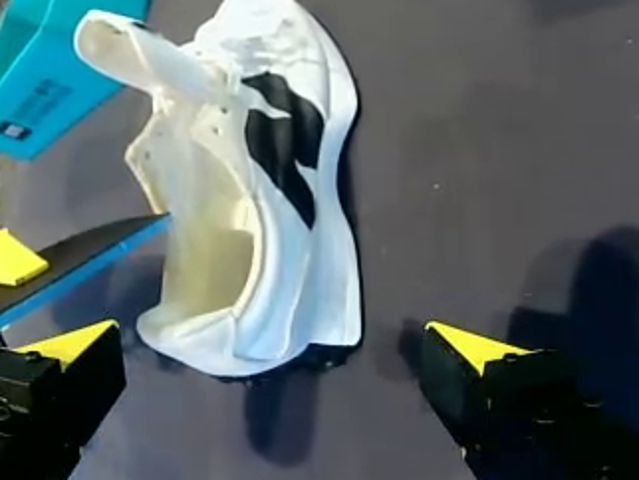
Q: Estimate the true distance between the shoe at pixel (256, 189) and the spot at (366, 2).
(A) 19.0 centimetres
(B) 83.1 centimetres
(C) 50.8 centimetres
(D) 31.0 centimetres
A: (A)
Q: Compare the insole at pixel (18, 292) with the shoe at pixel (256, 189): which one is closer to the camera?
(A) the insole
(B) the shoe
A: (A)
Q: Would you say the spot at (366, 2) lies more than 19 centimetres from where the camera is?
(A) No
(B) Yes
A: (B)
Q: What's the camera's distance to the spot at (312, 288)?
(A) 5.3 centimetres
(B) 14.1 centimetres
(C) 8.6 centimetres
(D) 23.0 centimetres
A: (D)
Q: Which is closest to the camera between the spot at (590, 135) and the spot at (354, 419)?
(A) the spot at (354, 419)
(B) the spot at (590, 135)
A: (B)
